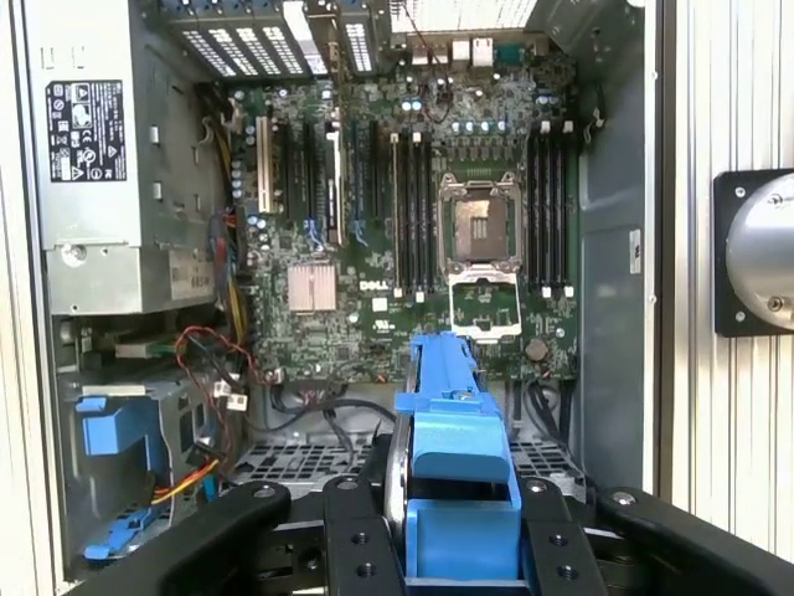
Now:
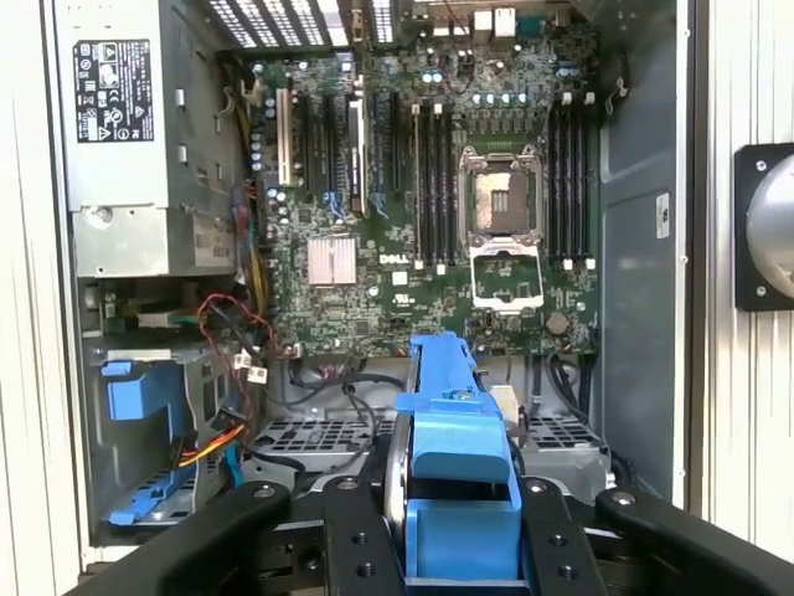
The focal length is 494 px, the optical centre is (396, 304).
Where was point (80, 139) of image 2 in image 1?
[53, 179]
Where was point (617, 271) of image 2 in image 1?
[595, 298]
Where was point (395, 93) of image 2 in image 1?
[374, 121]
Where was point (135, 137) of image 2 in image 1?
[108, 176]
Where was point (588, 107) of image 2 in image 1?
[567, 135]
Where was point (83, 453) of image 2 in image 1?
[58, 487]
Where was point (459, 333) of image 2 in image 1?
hidden
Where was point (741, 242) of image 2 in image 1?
[720, 268]
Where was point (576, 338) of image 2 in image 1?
[555, 364]
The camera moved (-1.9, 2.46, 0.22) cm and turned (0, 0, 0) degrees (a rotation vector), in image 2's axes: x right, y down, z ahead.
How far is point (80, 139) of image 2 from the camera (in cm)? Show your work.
Match in image 1: (53, 179)
Lens distortion: small
Corrected for the turn = (53, 179) rotated by (0, 0, 0) degrees = (53, 179)
Disparity in y = 179 − 139 = 40 px
Pixels from centre = 179 − 304 = -125 px
Depth = (focal length × move down − pixels from centre × move ahead) / disparity = (494 × 2.46 − (-125) × 0.22) / 40 = (1215.24 − (-27.5)) / 40 = 1242.74 / 40 = 31.1 cm
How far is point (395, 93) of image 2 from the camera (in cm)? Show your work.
Match in image 1: (374, 121)
Lens distortion: small
Corrected for the turn = (374, 121) rotated by (0, 0, 0) degrees = (374, 121)
Disparity in y = 121 − 93 = 28 px
Pixels from centre = 121 − 304 = -183 px
Depth = (focal length × move down − pixels from centre × move ahead) / disparity = (494 × 2.46 − (-183) × 0.22) / 28 = (1215.24 − (-40.26)) / 28 = 1255.5 / 28 = 44.8 cm
